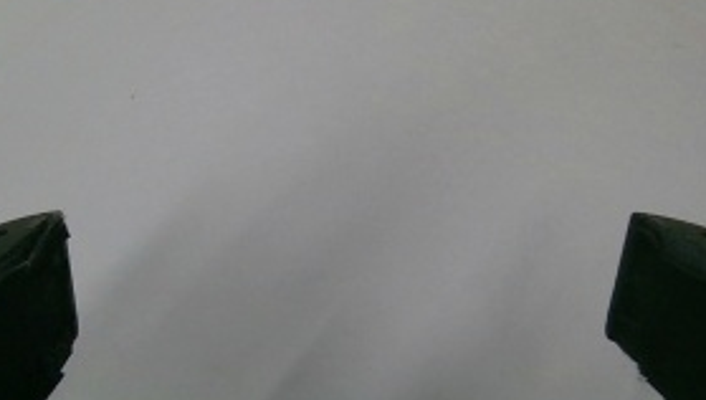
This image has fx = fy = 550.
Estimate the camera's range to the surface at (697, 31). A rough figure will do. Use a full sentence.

In camera coordinates, the surface at (697, 31) has a depth of 187 mm.

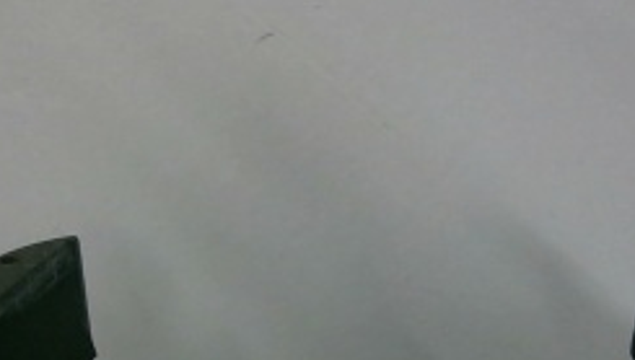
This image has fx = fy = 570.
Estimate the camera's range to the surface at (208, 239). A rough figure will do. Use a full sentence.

In camera coordinates, the surface at (208, 239) has a depth of 135 mm.

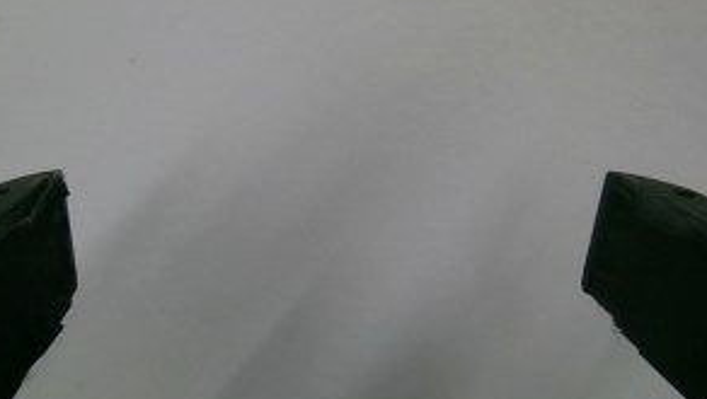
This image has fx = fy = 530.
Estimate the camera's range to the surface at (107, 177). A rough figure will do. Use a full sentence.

In camera coordinates, the surface at (107, 177) has a depth of 156 mm.

